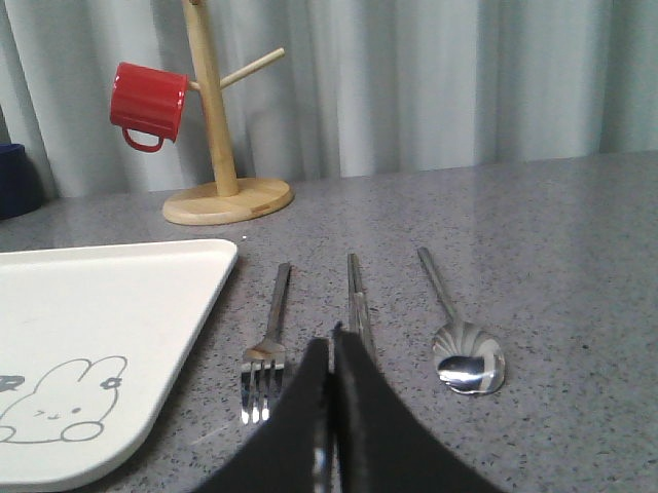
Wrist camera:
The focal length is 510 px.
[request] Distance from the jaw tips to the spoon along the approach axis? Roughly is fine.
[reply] The approach-axis offset between the TCP and the spoon is 133 millimetres.
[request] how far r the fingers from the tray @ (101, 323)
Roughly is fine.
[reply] Straight-line range from the fingertips to the tray: 287 millimetres.
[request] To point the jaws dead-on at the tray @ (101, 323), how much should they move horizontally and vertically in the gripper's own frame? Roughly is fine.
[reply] The in-plane displacement from the gripper axis to the tray @ (101, 323) amounts to 160 millimetres to the left and 111 millimetres down.
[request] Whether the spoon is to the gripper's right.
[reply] yes
